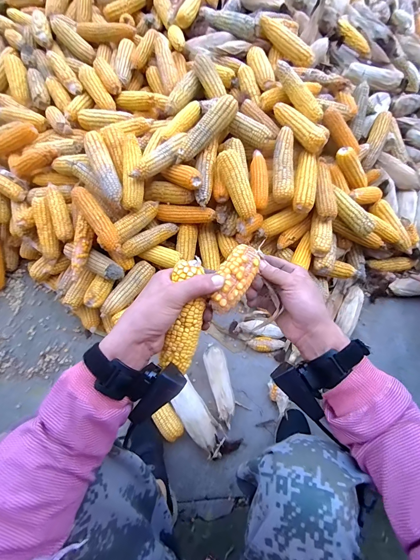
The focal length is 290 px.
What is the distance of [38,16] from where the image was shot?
3.199 ft

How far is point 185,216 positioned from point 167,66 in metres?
0.506

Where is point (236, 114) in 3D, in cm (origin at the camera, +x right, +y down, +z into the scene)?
(6.6, -41.3, 73.4)

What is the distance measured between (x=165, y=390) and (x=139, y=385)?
0.094 ft

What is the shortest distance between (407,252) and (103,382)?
92.7 cm

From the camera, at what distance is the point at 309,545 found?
0.281 meters

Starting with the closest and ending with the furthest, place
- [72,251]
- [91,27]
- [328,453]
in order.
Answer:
[328,453]
[72,251]
[91,27]

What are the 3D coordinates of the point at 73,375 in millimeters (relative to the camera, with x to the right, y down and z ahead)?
(-135, 94, 291)

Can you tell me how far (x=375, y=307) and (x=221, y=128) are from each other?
689 mm

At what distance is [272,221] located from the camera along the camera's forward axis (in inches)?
30.60

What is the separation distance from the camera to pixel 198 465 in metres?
0.726

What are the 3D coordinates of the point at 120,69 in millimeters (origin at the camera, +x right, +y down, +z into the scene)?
(-279, -659, 921)

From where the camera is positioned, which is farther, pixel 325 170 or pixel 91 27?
pixel 91 27

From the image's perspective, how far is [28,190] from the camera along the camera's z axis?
0.822 meters

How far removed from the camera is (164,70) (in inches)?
35.27

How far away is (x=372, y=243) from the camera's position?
825 millimetres

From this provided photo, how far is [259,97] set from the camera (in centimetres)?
81.0

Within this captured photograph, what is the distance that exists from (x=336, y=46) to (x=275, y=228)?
2.309ft

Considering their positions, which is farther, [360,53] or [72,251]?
[360,53]

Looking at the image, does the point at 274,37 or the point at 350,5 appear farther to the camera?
the point at 350,5

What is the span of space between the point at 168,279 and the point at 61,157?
0.640 meters

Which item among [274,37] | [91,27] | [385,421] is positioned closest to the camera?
[385,421]

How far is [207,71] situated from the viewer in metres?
0.835
